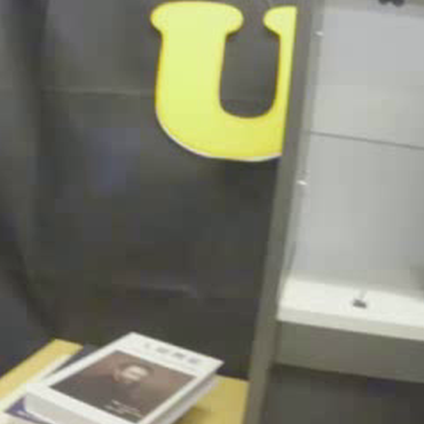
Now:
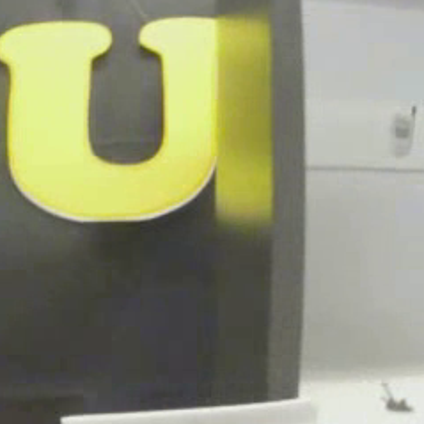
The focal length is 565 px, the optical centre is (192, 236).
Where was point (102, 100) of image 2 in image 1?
[231, 66]
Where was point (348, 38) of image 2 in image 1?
[407, 45]
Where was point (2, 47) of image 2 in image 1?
[157, 17]
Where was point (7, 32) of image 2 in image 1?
[161, 6]
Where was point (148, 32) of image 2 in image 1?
[271, 16]
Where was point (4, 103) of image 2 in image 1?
[156, 61]
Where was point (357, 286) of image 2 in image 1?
[389, 231]
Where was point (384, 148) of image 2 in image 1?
out of view
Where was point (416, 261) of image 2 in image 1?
out of view
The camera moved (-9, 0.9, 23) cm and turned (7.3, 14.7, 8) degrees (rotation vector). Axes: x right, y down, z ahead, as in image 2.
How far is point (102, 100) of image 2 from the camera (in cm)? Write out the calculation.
In image 1: (231, 66)
Lens distortion: too large to triangulate
Depth ≈ 76.6 cm
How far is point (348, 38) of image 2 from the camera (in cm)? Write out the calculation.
In image 1: (407, 45)
Lens distortion: too large to triangulate
Depth ≈ 54.5 cm
